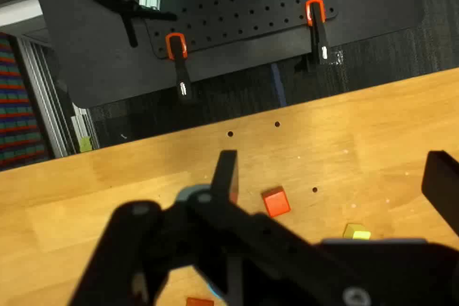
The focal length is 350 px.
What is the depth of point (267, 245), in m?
0.085
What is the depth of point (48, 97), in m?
1.194
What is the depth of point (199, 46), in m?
0.556
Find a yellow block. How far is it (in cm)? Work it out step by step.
Position in the image: (355, 232)
Edge pixels: (344, 230), (370, 232)
Size in pixels = sqrt((370 - 344)**2 + (232 - 230)**2) = 26 px
Actual size ~ 4.5 cm
Distance = focal length * actual size / size in pixels = 350 * 4.5 / 26 = 60.6 cm
